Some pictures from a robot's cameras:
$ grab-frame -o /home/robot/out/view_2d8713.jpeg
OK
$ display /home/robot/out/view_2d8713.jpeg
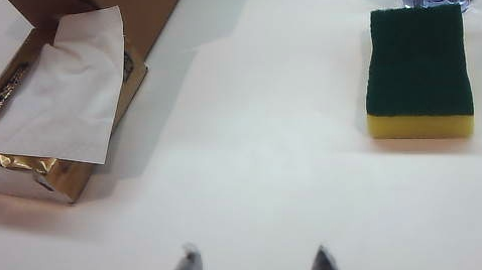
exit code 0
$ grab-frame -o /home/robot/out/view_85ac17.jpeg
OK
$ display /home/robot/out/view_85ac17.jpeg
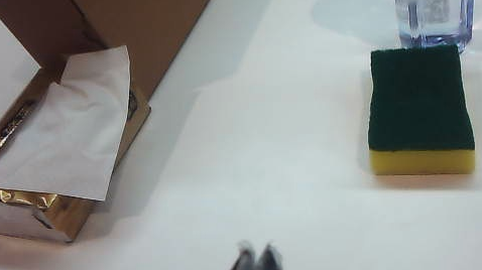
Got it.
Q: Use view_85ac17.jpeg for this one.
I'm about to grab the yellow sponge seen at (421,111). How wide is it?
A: 0.067 meters.
